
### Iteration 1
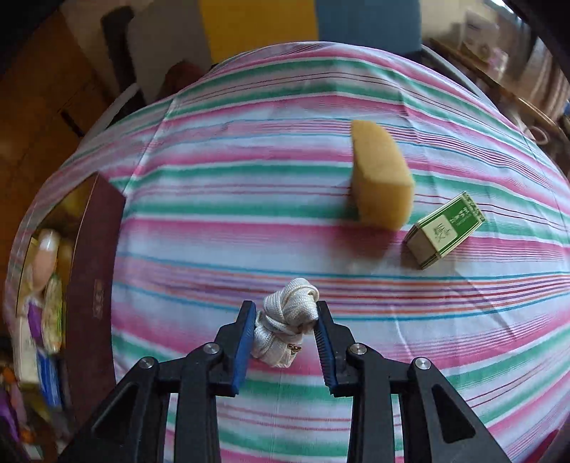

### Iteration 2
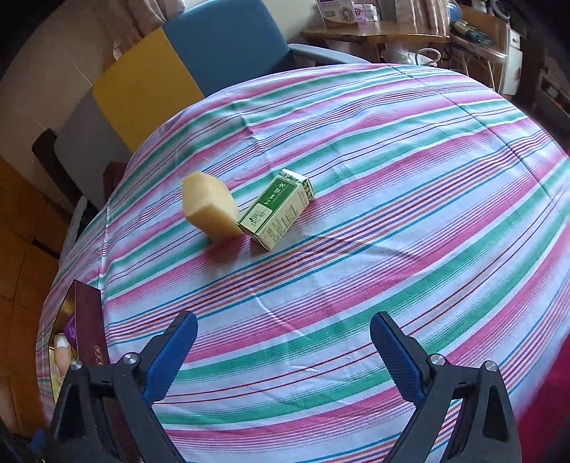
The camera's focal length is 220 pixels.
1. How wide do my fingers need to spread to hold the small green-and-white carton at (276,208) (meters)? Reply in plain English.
To fit around the small green-and-white carton at (276,208), the fingers should spread 0.039 m.
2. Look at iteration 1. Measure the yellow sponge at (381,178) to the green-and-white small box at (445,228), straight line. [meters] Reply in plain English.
In the real scene, the yellow sponge at (381,178) and the green-and-white small box at (445,228) are separated by 0.062 m, point to point.
